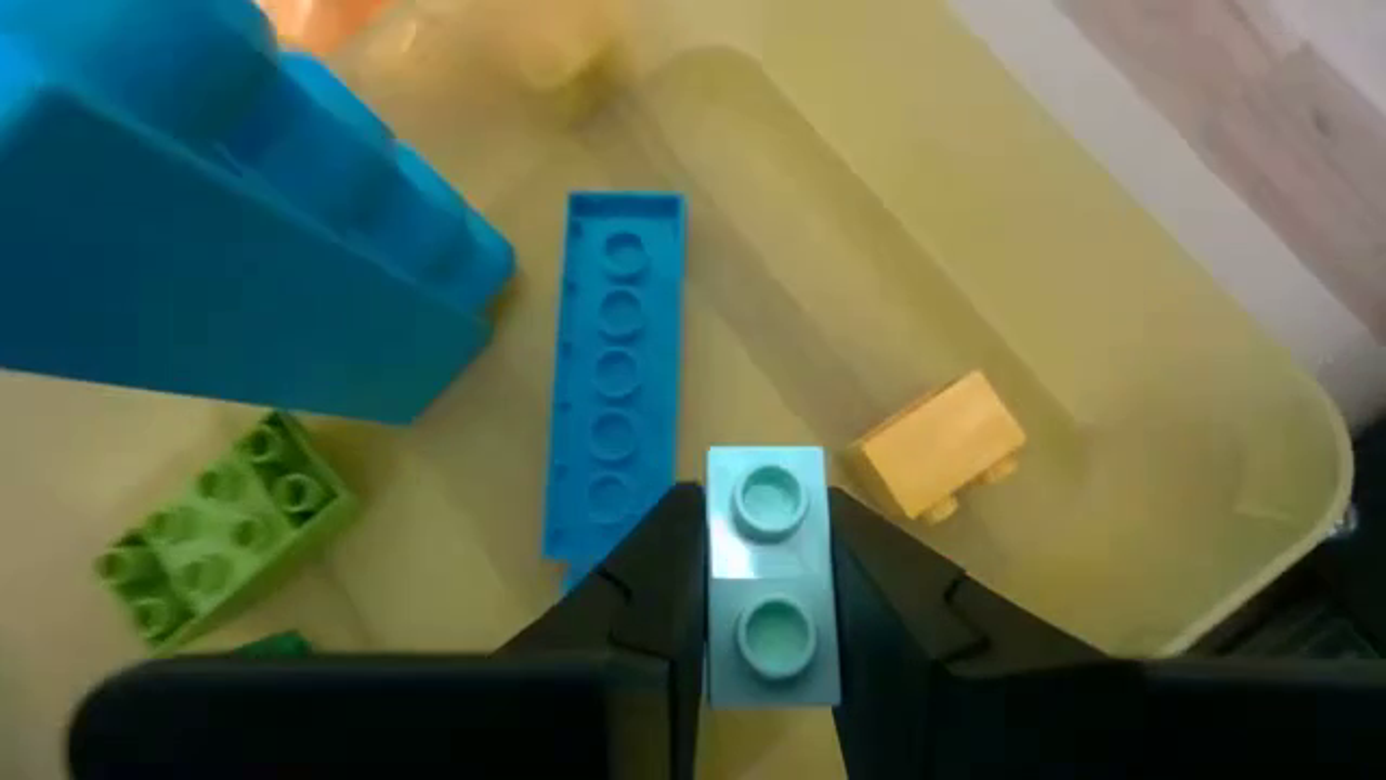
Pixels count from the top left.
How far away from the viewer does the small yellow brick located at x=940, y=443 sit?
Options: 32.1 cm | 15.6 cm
15.6 cm
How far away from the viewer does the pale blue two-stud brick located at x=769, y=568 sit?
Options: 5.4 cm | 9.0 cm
9.0 cm
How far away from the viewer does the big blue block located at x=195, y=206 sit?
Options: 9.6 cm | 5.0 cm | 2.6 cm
9.6 cm
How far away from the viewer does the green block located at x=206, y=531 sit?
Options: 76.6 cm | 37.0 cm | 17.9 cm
17.9 cm
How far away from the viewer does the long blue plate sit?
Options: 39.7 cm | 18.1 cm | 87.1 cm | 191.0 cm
18.1 cm
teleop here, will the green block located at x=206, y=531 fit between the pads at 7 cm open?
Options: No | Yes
Yes
